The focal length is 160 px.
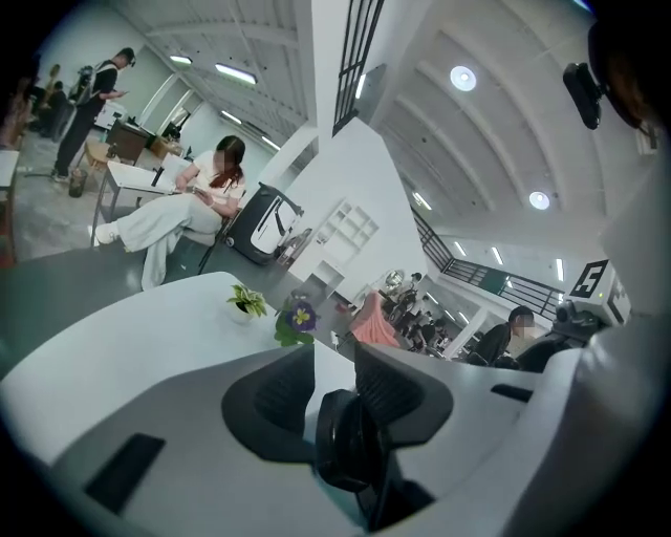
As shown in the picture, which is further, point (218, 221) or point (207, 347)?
point (218, 221)

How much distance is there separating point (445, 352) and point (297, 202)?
5.149 metres

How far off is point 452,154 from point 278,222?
20.007ft

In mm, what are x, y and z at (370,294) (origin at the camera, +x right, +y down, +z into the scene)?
(489, 395, 1979)

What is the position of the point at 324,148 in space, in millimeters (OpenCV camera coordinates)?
(-176, -2575, 3096)

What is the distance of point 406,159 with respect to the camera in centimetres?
572.1

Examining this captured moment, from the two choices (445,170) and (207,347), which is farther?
(445,170)

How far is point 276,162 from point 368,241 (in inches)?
96.47

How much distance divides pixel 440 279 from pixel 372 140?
520.7cm

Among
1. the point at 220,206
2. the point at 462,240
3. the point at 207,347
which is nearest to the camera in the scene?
the point at 207,347

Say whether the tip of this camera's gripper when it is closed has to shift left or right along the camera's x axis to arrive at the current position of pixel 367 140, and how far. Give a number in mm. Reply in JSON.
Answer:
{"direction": "right", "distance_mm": 799}

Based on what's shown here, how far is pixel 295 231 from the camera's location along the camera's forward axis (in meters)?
3.408

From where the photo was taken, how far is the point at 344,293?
3.804 meters

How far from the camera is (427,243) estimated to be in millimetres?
5351

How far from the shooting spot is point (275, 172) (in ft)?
7.628

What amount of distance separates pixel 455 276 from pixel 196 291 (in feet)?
22.204

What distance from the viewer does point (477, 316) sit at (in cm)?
326.1

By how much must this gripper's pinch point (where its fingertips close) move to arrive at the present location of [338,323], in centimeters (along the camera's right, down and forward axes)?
(8.8, 96.0, 246.0)

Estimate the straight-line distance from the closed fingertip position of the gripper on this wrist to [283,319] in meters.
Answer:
0.214

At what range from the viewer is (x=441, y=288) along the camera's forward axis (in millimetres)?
5348

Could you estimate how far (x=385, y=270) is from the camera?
12.285 ft

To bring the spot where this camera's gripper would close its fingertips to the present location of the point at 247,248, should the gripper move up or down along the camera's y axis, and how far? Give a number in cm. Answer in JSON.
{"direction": "up", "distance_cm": 27.1}

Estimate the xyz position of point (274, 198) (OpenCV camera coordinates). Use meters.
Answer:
(-0.797, -0.887, 2.018)

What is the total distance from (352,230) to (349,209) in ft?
1.498

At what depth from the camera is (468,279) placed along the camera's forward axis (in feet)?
14.654

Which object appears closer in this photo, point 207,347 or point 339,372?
point 207,347

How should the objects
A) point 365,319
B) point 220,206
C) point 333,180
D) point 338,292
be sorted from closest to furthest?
point 220,206 < point 365,319 < point 333,180 < point 338,292
